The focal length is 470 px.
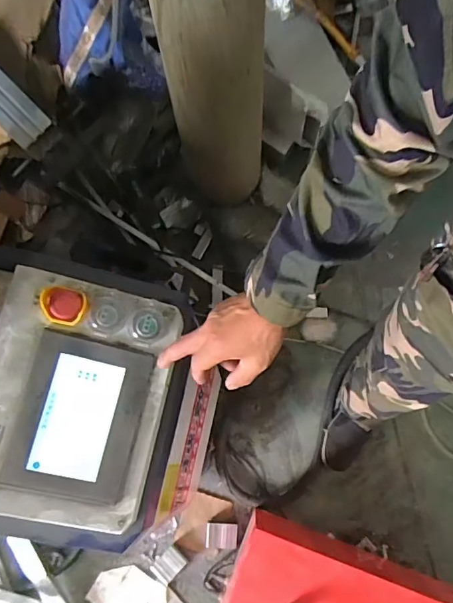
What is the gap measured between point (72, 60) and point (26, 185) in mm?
328

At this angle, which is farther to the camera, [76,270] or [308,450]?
[308,450]

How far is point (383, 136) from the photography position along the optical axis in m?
0.371

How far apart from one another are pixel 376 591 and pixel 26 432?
67.3cm

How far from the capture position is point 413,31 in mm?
307

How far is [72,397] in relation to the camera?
0.613 metres

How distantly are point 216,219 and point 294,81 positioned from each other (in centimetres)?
43.5

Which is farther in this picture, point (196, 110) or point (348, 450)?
point (348, 450)

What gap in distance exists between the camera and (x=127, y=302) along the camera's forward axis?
651mm

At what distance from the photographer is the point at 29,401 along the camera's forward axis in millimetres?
607

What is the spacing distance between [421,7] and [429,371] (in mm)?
446

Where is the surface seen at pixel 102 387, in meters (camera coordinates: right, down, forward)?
(-0.164, 0.117, 0.622)

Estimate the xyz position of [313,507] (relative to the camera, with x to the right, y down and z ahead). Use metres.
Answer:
(0.229, 0.540, 1.159)

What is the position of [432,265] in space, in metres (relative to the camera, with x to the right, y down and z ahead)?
(0.234, -0.038, 0.528)

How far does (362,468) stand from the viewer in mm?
1195

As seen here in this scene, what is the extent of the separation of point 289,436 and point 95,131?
3.487 feet

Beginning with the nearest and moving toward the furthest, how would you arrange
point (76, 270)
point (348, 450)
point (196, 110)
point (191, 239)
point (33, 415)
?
point (33, 415), point (76, 270), point (196, 110), point (348, 450), point (191, 239)

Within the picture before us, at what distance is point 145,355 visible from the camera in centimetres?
65.0

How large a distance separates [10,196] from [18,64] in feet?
1.043

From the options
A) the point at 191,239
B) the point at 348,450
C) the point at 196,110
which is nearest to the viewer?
the point at 196,110

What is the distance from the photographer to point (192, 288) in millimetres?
1282

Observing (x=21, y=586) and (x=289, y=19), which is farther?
(x=289, y=19)

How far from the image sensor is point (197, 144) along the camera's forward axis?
3.854ft
